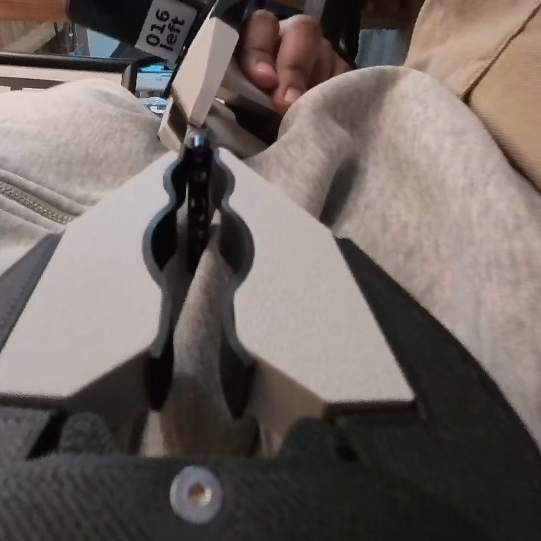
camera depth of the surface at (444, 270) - 13 cm
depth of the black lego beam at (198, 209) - 14 cm
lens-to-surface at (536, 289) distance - 11 cm
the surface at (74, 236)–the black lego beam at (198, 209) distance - 6 cm
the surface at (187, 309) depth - 14 cm
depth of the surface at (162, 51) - 27 cm
